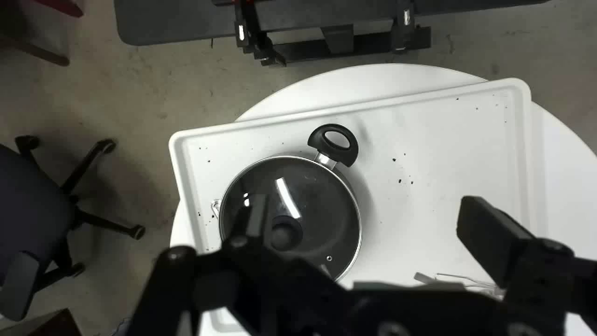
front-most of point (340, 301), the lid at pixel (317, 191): point (340, 301)
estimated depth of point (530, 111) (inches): 22.2
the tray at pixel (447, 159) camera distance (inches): 24.4
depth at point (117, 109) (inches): 64.1
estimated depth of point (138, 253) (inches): 70.9
